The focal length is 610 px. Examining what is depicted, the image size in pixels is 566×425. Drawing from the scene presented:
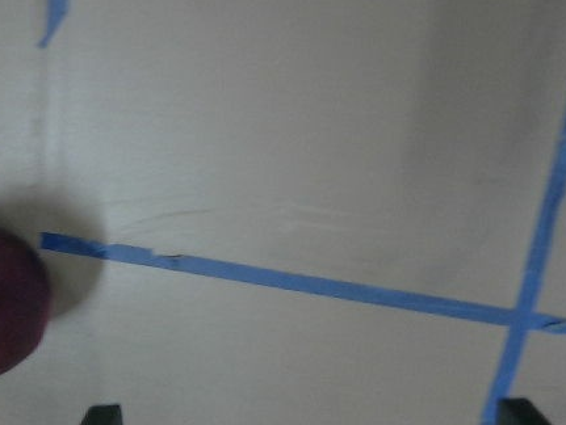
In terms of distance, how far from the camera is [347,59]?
0.906 ft

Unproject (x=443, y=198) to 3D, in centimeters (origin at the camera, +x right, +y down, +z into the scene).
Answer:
(7.6, -0.7, 29.5)

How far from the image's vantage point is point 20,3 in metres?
0.275

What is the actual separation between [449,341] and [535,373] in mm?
48

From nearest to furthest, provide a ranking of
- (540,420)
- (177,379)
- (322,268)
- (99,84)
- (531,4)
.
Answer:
(540,420), (531,4), (99,84), (322,268), (177,379)

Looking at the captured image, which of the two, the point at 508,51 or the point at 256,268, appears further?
the point at 256,268

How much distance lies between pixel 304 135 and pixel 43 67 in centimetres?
12.7

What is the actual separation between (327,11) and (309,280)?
0.429 feet

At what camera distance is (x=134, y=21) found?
27.5 cm

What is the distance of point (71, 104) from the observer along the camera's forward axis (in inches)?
11.37

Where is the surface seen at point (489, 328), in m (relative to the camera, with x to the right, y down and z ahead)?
(0.104, 0.059, 0.315)

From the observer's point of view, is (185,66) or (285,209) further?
(285,209)

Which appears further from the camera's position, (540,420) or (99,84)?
(99,84)

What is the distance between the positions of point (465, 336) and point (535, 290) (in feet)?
0.135

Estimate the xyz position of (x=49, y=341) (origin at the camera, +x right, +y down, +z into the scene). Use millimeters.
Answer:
(-128, 71, 333)

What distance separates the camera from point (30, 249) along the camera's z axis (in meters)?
0.311

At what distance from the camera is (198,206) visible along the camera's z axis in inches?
11.90

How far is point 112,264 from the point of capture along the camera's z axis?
315 millimetres

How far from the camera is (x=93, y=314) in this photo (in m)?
0.326

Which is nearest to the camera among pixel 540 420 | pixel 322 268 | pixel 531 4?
pixel 540 420

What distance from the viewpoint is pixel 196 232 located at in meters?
0.307

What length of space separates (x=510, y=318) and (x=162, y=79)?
0.208 meters
